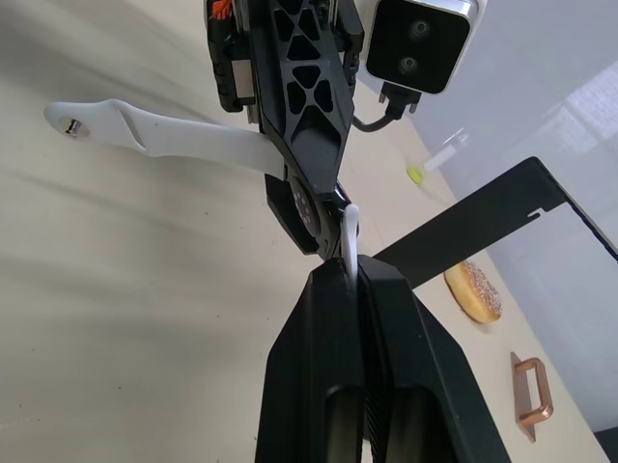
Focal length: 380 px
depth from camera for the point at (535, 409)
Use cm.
40.8 cm

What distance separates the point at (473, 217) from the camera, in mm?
248 mm

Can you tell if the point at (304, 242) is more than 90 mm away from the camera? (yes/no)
yes

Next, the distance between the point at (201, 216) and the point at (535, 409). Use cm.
41.2 cm

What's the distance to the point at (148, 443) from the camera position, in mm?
153 mm

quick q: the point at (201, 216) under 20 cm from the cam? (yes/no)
no

